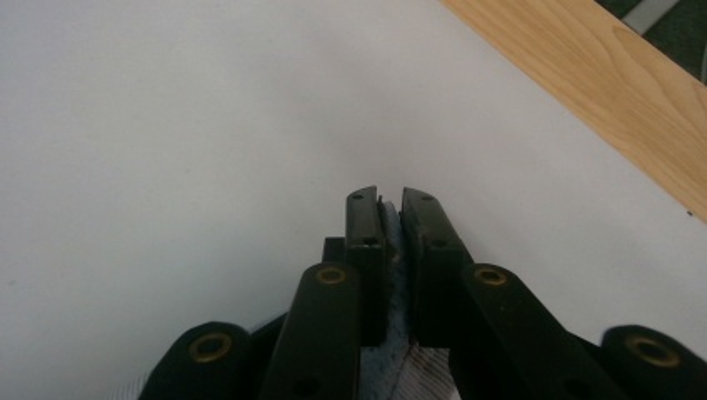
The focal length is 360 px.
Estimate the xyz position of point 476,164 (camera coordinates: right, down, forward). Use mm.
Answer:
(56, -16, 165)

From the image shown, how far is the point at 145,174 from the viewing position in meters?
0.15

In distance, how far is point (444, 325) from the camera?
0.266 feet

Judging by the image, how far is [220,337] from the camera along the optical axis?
62 mm

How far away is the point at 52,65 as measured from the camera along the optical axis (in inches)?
6.35

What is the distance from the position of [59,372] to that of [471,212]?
6.61 inches

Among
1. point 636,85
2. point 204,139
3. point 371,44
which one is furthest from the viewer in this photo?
point 636,85

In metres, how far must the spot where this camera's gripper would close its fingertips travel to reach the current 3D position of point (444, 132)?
0.08

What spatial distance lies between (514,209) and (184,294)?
142mm

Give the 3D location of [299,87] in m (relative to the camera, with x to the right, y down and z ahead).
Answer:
(-0.025, -0.052, 0.169)

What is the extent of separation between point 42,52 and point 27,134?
41 mm

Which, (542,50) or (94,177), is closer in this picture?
(94,177)

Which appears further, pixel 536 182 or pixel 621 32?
pixel 621 32

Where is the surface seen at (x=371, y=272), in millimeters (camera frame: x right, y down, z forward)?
(4, 16, 81)

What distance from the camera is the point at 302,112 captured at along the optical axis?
16.5cm

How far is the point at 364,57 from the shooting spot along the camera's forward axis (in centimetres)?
17.7

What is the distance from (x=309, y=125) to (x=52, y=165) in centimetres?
10.7

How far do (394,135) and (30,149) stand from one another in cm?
15.4

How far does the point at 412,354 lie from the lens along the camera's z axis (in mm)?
85

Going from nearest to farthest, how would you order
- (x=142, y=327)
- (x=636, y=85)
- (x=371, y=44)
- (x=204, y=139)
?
(x=142, y=327) < (x=204, y=139) < (x=371, y=44) < (x=636, y=85)

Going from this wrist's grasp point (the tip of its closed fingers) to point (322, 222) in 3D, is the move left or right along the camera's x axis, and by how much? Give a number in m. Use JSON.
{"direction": "left", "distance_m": 0.021}

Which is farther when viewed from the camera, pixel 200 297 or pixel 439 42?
pixel 439 42

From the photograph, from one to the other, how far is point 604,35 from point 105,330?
29.9 cm

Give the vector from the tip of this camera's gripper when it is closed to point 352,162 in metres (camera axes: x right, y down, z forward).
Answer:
(-0.009, -0.023, 0.048)

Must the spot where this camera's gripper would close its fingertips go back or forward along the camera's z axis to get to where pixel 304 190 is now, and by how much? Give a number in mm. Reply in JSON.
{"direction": "forward", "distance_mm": 42}

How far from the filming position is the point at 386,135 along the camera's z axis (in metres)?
0.17

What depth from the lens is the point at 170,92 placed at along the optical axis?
16.3 centimetres
